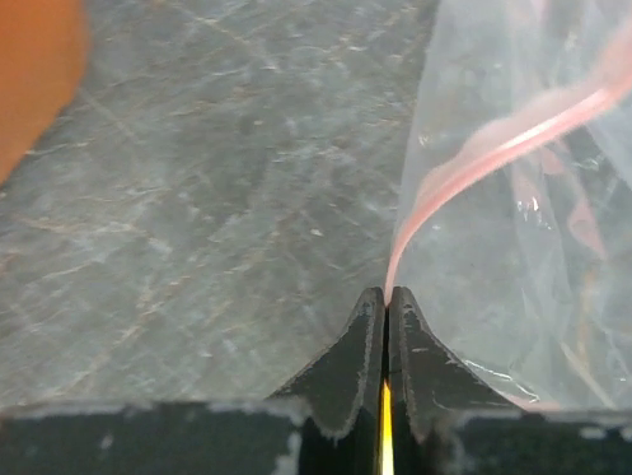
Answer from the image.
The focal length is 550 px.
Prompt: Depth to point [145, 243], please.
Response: 12.2 inches.

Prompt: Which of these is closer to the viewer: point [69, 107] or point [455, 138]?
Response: Point [69, 107].

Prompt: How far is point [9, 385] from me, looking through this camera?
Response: 11.2 inches.

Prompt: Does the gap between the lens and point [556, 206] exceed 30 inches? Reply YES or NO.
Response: NO.

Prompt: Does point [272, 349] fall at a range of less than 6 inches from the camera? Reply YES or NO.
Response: NO.

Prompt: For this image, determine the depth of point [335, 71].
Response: 14.1 inches.

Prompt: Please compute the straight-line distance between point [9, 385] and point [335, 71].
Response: 9.8 inches.

